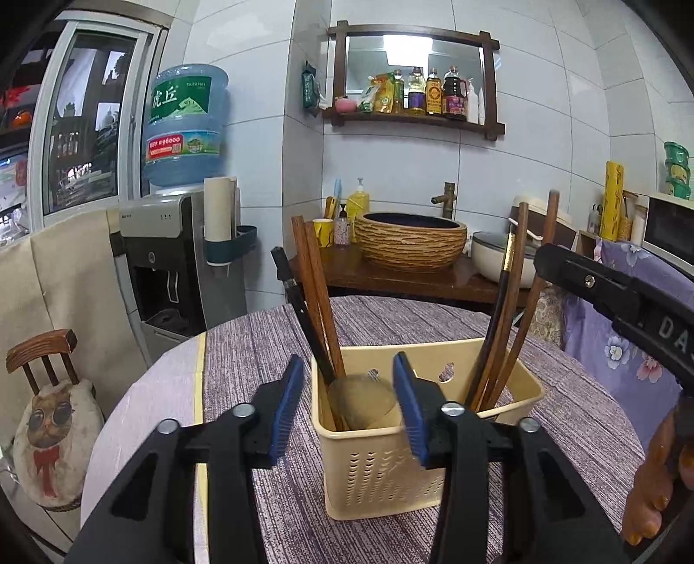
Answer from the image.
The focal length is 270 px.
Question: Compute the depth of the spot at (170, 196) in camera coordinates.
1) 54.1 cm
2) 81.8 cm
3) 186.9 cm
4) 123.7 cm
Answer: 1

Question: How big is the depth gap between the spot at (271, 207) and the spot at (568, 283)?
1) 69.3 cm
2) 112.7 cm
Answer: 1

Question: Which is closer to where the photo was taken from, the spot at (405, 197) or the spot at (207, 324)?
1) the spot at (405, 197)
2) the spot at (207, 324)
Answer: 2

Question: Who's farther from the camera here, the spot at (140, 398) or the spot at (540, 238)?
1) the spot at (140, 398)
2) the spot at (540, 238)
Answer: 2

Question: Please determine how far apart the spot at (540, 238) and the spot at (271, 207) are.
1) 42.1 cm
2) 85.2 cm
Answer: 2

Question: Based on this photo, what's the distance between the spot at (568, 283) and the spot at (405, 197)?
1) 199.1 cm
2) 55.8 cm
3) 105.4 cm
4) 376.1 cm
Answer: 3

